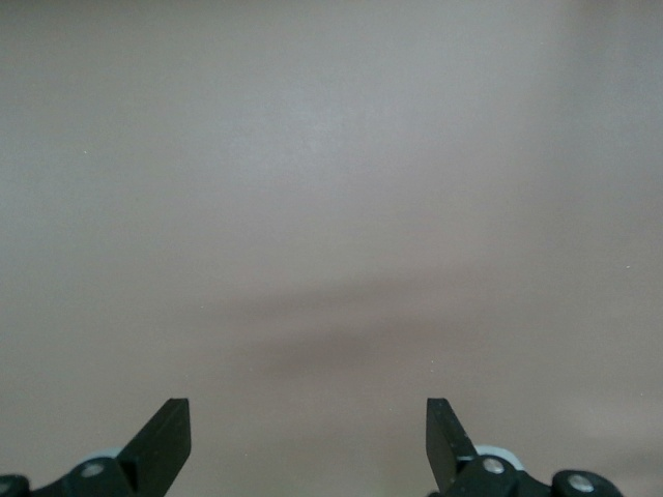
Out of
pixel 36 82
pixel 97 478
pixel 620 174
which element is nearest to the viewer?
pixel 97 478

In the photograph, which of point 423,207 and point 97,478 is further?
point 423,207

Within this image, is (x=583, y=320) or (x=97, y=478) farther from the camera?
(x=583, y=320)

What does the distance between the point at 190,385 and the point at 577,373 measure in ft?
2.070

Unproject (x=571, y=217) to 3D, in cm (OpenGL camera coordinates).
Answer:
(36.3, 5.4, -61.2)

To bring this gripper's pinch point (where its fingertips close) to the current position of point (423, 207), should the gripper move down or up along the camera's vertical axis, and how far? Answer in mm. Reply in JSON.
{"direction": "up", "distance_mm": 131}

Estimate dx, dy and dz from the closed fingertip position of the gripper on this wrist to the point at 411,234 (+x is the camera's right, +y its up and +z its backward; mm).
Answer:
(127, 90, -447)

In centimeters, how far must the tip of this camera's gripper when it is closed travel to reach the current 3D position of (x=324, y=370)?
49.5

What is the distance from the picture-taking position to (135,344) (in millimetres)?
630

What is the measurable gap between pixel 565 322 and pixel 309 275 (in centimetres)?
41.6

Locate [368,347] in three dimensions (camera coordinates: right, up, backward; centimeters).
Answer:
(5.3, -15.0, -63.9)

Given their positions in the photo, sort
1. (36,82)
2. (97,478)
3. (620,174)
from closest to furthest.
1. (97,478)
2. (36,82)
3. (620,174)

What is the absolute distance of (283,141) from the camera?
0.585 metres

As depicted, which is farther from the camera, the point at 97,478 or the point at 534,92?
the point at 534,92

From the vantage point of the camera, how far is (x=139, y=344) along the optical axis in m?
0.630

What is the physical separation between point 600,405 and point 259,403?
0.565m

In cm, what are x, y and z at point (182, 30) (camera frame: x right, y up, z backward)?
(-21.3, 31.2, -55.9)

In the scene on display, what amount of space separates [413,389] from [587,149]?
45.7 cm

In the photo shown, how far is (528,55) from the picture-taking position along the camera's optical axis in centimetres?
57.3

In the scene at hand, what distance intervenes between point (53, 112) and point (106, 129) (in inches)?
3.03

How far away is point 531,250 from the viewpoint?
0.619 m

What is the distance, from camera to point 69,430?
65.0 cm

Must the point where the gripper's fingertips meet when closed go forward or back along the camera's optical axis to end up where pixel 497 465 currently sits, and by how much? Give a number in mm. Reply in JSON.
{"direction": "back", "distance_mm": 61}

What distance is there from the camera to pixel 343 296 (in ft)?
2.049

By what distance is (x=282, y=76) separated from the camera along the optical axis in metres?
0.571

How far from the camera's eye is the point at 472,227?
0.612m

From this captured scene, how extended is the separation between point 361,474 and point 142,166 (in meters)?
0.606
